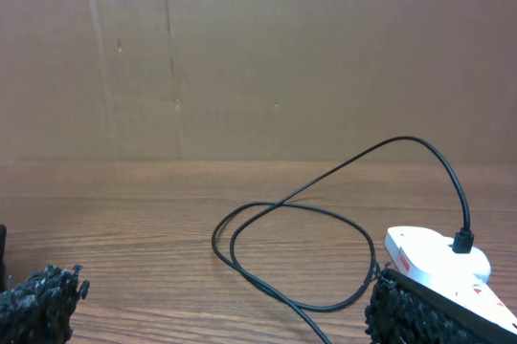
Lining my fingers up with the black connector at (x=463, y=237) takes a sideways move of 23.0 centimetres to the right.
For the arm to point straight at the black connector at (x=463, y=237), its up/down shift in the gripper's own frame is 11.2 centimetres down.
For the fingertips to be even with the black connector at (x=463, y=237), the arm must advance 17.5 centimetres.
